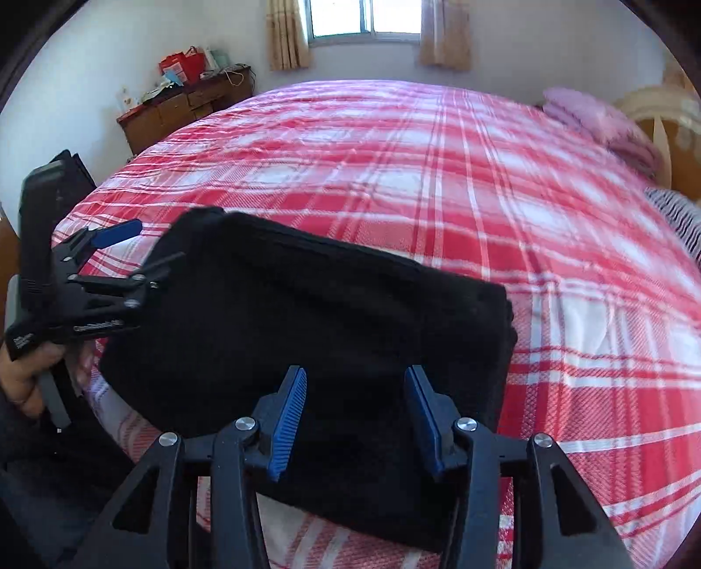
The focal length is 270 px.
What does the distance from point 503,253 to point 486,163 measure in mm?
212

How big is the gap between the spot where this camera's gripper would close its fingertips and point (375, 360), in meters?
0.013

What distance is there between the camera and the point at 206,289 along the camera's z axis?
0.501 ft

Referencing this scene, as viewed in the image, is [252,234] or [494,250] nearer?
[252,234]

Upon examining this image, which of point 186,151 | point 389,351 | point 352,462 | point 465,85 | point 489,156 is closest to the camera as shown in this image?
point 352,462

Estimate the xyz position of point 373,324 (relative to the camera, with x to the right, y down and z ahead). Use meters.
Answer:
(0.010, 0.012, 0.134)

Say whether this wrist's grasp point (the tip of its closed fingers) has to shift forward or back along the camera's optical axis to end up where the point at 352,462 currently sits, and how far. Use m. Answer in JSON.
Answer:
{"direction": "back", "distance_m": 0.027}

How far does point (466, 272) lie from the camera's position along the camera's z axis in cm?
18.3

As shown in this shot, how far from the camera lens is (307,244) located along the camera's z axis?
15.7cm

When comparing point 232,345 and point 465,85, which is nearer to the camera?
point 232,345

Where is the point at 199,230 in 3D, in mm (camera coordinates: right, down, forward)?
(-117, -54, 176)

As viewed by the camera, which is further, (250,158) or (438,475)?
(250,158)

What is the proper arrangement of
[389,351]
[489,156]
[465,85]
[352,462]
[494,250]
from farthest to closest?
[465,85], [489,156], [494,250], [389,351], [352,462]

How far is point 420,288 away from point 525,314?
0.263 ft

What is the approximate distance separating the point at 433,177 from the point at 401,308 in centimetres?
21.9

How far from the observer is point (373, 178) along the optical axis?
283 millimetres

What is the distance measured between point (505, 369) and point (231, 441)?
4.92 inches

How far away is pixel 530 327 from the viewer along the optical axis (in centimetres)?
14.5

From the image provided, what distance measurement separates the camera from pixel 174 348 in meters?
0.131

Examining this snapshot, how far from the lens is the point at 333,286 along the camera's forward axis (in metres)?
0.145

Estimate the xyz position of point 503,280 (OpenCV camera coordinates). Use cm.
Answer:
(10.8, -1.5, 17.4)

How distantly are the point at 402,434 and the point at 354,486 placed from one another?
0.032m

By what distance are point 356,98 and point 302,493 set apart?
0.867 meters

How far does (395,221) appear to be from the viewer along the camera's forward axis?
0.224m

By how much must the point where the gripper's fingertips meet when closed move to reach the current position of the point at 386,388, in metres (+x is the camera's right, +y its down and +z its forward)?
(0.014, 0.003, -0.011)

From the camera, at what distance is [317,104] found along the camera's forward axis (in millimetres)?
596

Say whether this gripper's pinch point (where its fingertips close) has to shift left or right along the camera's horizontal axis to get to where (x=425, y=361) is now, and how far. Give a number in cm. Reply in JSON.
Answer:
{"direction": "right", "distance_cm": 3.3}
